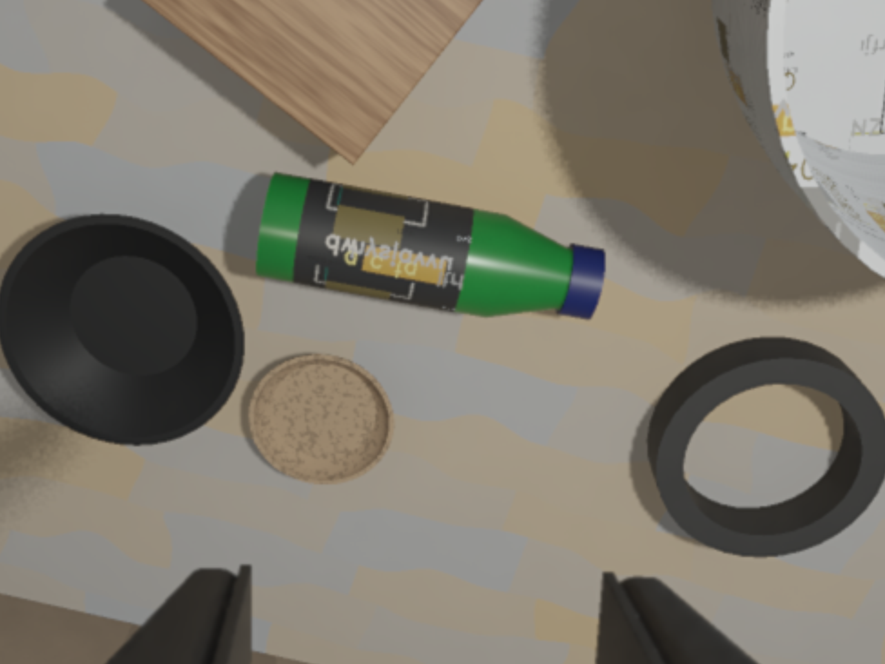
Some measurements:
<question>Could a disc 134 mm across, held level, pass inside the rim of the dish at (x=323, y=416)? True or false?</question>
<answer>False.</answer>
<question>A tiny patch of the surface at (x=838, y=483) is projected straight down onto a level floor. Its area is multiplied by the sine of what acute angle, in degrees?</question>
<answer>0</answer>
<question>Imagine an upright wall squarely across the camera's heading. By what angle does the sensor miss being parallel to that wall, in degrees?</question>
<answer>68</answer>
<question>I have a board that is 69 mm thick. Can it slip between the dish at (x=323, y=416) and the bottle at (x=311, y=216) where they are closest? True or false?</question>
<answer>False.</answer>
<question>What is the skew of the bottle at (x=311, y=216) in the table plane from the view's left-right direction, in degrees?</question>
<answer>11</answer>
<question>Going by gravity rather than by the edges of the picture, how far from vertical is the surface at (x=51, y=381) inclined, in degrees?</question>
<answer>44</answer>
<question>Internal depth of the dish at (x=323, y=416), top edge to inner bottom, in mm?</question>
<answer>10</answer>
